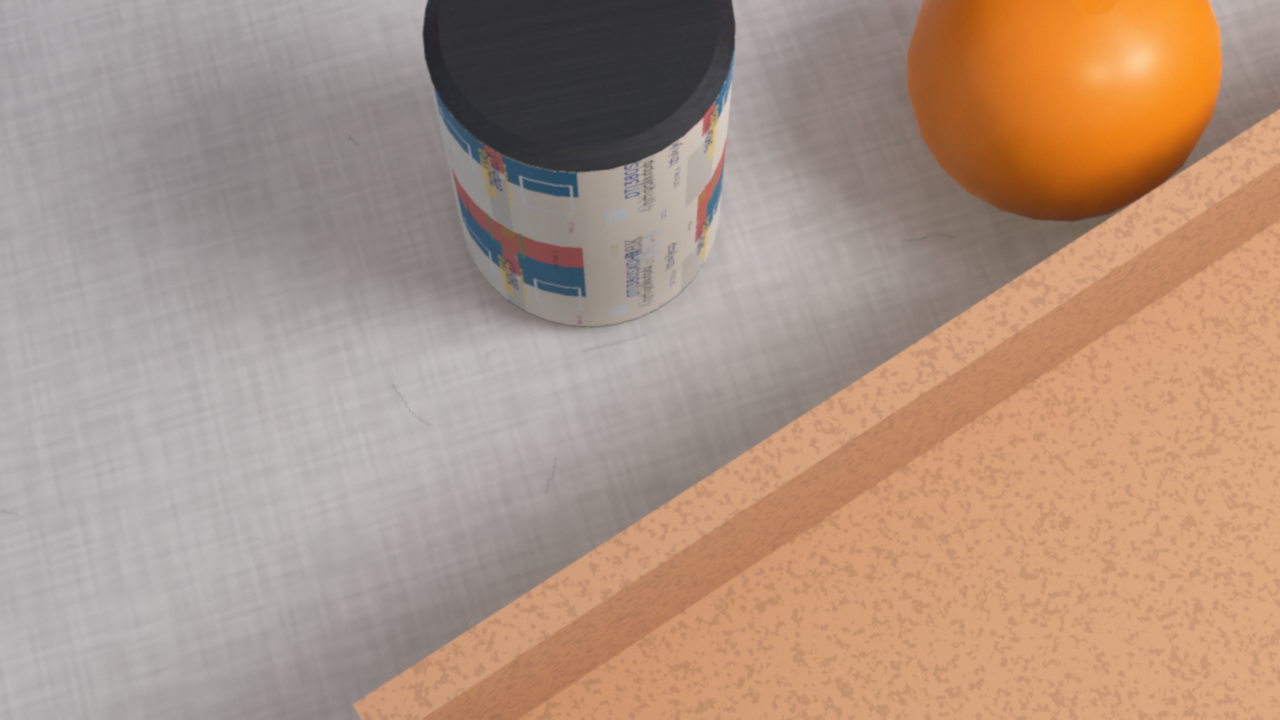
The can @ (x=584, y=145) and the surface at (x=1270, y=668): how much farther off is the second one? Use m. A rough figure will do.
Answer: 0.07
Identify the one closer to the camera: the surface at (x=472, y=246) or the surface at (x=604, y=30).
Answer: surface at (x=604, y=30)
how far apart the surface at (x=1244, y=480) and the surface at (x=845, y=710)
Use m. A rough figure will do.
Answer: 0.13
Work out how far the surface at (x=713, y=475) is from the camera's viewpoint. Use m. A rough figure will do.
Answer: 0.44
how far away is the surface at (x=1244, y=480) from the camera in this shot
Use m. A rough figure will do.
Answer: 0.52
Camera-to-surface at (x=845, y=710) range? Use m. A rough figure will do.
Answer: 0.50
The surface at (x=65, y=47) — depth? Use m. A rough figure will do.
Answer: 0.56
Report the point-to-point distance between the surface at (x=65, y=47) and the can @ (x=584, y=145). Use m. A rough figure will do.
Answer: 0.21
